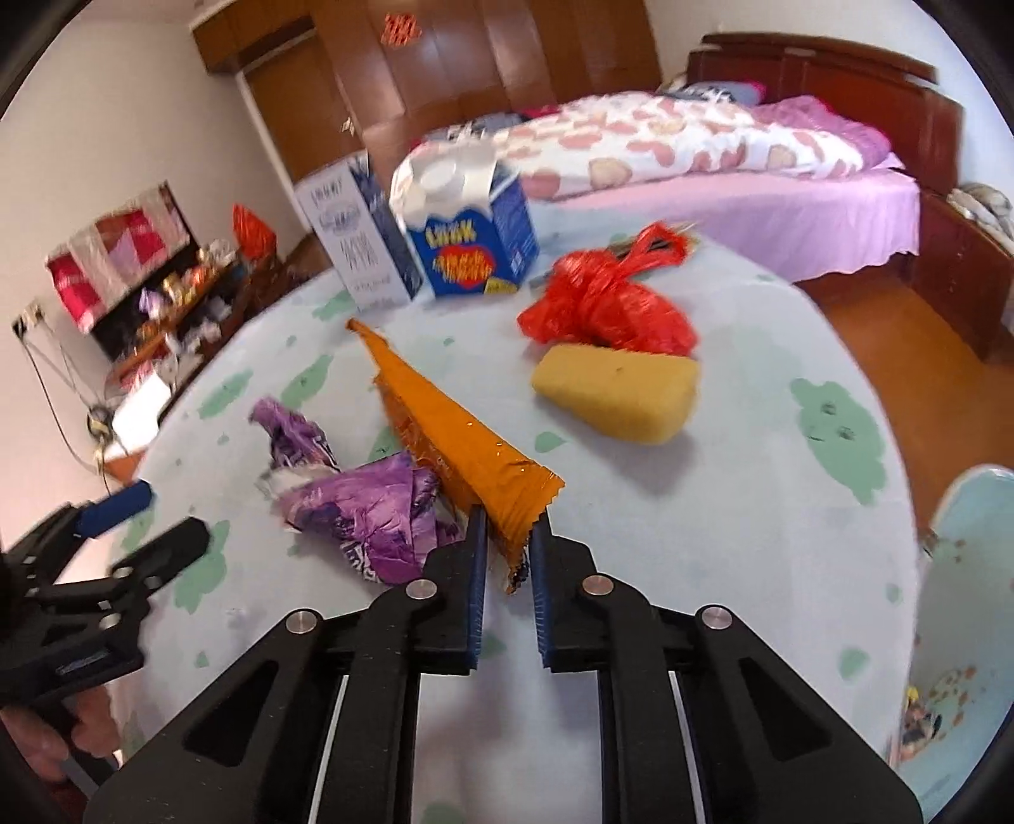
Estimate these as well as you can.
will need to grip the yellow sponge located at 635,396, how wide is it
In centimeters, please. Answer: Around 3.5 centimeters, I'd say.
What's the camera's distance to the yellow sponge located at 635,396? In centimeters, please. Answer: Its depth is about 13.8 centimeters.
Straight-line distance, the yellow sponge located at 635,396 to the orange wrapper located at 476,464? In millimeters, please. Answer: roughly 65 millimeters
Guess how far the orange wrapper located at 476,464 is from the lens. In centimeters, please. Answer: Maybe 11.2 centimeters.
